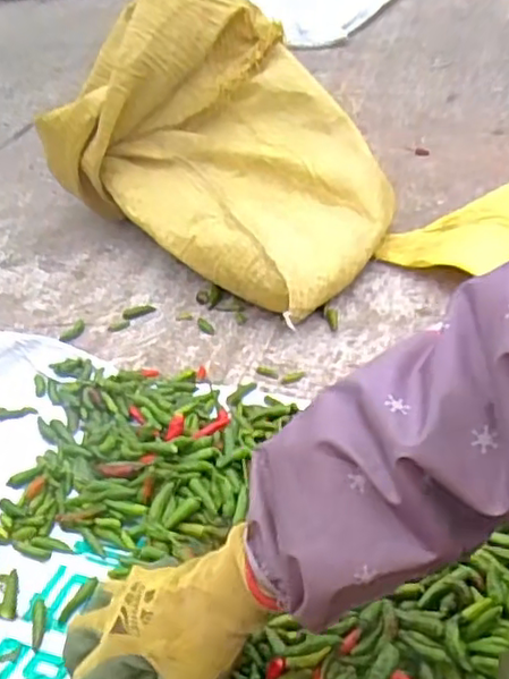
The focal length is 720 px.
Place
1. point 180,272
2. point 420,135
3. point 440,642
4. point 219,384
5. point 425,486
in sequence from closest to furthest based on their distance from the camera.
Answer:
point 425,486 < point 440,642 < point 219,384 < point 180,272 < point 420,135

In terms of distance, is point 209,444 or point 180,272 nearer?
point 209,444

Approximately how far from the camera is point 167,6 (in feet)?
2.88

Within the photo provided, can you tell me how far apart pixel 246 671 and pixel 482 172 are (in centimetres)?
89.0

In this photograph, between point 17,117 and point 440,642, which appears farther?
point 17,117

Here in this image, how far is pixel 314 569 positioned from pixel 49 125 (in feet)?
2.29

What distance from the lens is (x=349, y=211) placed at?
2.949 feet

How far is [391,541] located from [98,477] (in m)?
0.32

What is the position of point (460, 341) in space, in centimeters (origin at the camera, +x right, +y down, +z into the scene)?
(9.8, 0.1, 35.4)

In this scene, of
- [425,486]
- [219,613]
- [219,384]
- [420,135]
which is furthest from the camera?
[420,135]

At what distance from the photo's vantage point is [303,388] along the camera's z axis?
0.73m

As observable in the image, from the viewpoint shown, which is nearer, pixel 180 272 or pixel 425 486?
pixel 425 486

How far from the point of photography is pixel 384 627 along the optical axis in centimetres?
48.0

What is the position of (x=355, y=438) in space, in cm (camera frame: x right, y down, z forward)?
(5.0, 5.0, 36.4)

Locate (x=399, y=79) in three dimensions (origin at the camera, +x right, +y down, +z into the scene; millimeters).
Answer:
(285, -515, 1476)

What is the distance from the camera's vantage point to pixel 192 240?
82.9 centimetres

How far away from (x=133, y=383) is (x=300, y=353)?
0.19m

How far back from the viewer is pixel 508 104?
1329 millimetres

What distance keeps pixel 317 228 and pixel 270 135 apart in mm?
170

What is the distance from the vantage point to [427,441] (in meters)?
0.34

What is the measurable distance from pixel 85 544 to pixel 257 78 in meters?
0.64

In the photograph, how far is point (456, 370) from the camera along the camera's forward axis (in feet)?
1.15

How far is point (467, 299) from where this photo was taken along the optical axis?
1.178 ft
